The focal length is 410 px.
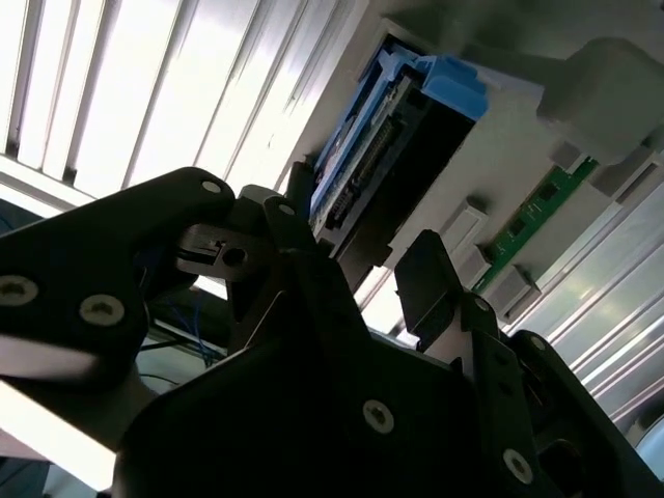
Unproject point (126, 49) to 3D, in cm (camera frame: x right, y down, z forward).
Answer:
(-12.5, -12.0, 24.8)

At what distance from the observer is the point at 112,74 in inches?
10.04

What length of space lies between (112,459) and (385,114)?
10.5 cm

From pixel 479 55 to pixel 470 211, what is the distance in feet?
0.320

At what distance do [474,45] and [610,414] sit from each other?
0.367 m

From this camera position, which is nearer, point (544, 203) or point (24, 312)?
point (24, 312)

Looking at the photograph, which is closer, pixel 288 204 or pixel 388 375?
pixel 388 375

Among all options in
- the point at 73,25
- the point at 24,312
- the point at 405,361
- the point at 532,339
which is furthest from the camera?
the point at 73,25

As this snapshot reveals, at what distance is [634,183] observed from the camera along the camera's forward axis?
9.74 inches

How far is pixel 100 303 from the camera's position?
0.217 feet

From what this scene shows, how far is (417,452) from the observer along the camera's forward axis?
0.066 m

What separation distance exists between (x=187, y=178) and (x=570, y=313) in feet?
1.086

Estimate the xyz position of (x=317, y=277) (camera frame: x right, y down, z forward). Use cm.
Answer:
(-0.3, 0.7, 9.0)

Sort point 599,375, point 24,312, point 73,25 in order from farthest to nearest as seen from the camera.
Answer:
point 599,375 > point 73,25 > point 24,312

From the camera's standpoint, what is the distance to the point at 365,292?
331 mm

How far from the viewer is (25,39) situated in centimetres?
24.7

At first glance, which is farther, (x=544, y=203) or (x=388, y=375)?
(x=544, y=203)

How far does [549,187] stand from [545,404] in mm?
196

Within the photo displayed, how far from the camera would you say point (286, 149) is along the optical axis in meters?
0.275

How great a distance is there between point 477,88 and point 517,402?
0.074 m

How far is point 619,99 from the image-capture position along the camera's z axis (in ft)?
0.380

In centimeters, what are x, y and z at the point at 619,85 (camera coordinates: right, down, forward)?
(8.1, -4.5, 11.4)

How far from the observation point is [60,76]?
0.257 metres
